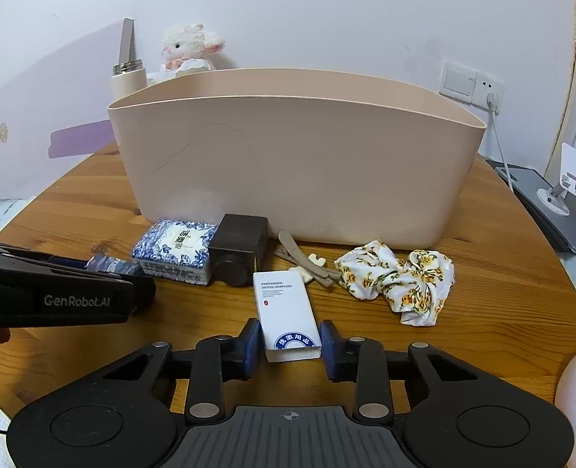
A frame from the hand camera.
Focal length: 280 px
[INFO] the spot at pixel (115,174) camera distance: 35cm
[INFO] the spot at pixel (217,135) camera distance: 17cm
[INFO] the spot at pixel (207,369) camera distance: 7cm
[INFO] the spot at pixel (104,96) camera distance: 59cm
